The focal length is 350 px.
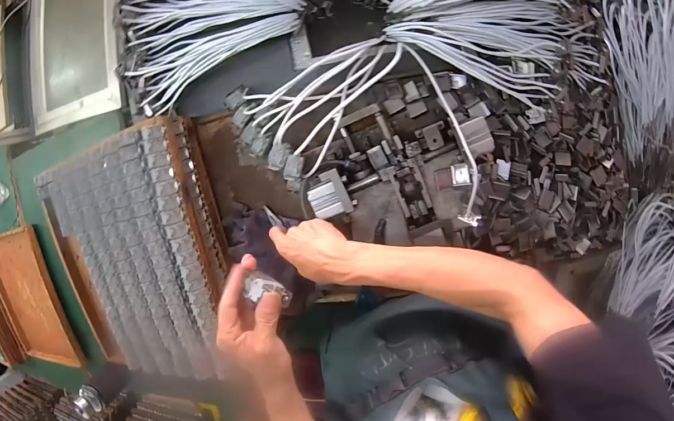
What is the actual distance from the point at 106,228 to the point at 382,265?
47.7cm

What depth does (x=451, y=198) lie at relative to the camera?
1.719ft

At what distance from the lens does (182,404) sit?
180.0 cm

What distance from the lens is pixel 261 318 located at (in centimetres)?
32.2

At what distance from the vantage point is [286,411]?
0.345 metres

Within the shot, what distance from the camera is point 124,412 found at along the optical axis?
5.414 feet

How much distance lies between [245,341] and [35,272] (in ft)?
2.908

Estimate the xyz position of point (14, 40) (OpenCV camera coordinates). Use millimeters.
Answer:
(-1010, -594, 641)

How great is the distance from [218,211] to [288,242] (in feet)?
0.819

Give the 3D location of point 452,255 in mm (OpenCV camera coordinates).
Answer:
(134, 49, 379)

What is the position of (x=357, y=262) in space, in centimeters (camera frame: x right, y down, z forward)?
(2.5, 6.2, 41.1)

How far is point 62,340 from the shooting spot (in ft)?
2.525

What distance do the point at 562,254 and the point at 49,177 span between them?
1049mm

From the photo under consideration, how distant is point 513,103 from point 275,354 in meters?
0.540

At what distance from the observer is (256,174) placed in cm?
63.1

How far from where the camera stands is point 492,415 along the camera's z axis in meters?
0.248

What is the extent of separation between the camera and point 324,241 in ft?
1.453
